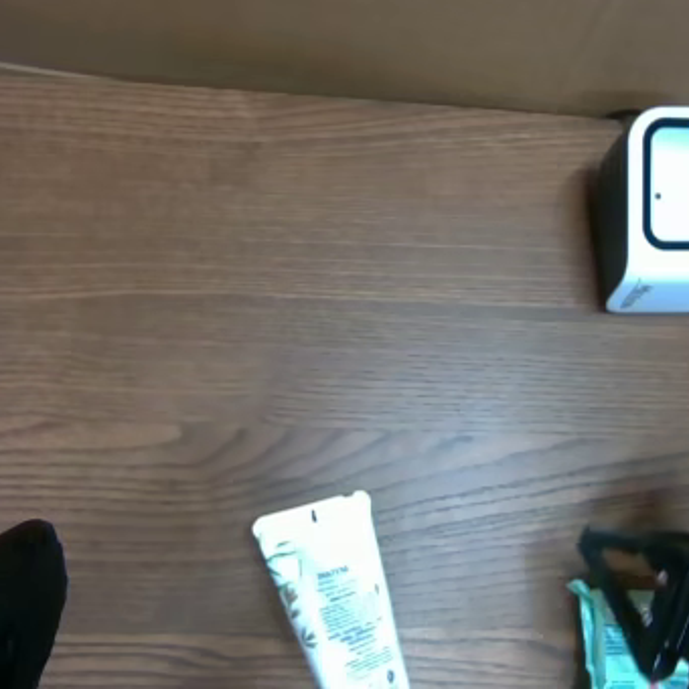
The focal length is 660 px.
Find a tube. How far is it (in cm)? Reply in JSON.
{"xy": [317, 538], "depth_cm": 38.2}
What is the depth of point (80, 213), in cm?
45.4
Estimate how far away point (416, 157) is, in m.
0.496
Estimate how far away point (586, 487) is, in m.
0.436
